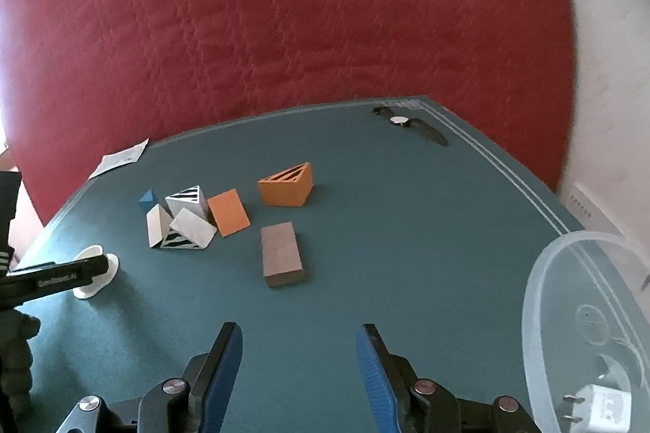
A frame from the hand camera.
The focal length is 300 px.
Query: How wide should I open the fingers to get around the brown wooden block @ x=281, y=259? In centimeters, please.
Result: 2.7 cm
